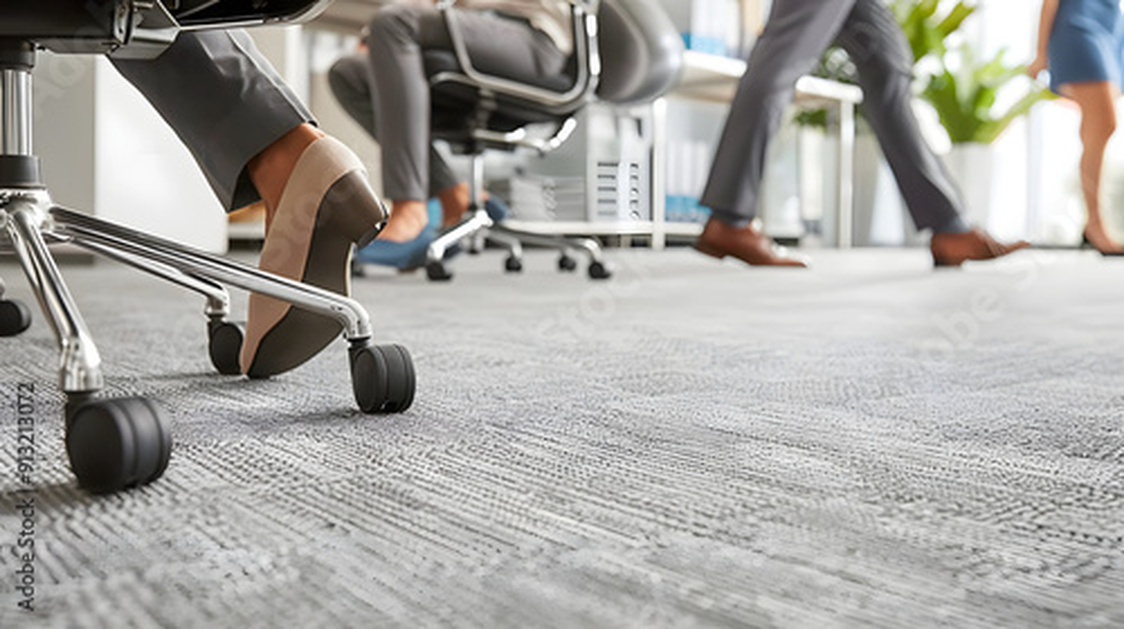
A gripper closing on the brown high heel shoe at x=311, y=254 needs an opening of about 0.09 metres.
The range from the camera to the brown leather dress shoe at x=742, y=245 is 3.33 metres.
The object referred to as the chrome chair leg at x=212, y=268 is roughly 0.33 metres long.
